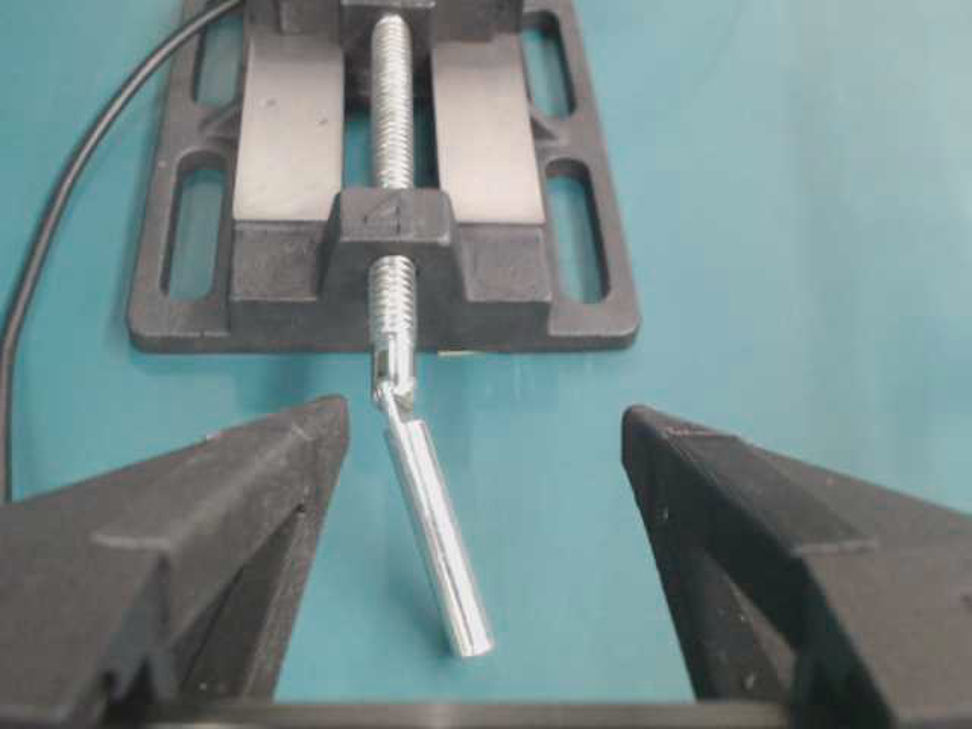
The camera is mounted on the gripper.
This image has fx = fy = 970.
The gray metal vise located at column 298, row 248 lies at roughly 30.2 centimetres from the camera.
